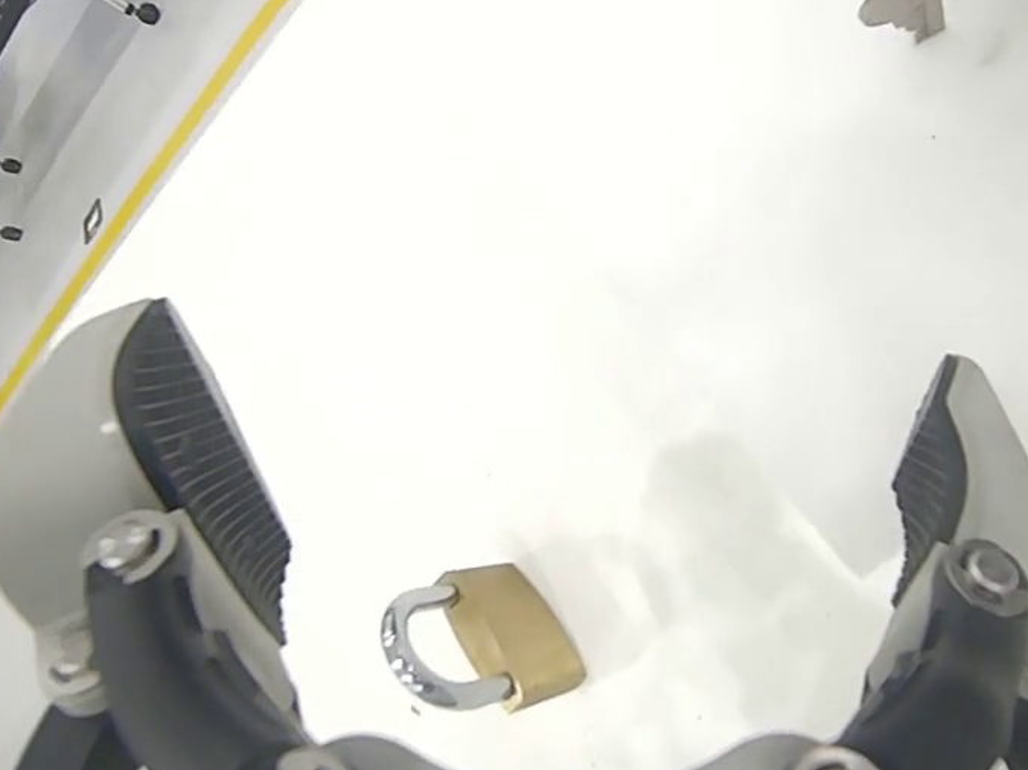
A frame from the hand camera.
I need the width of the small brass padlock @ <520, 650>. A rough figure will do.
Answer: That'd be about 4 centimeters.
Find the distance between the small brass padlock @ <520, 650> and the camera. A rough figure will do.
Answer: Maybe 21 centimeters.
